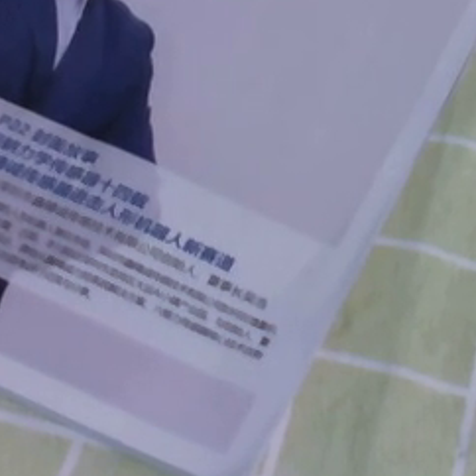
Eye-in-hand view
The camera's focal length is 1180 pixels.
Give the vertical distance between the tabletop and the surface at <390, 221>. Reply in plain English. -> Relative to the tabletop, the height of the surface at <390, 221> is 0.0 cm.
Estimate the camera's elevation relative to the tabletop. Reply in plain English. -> The camera is 29.2 cm above the tabletop.
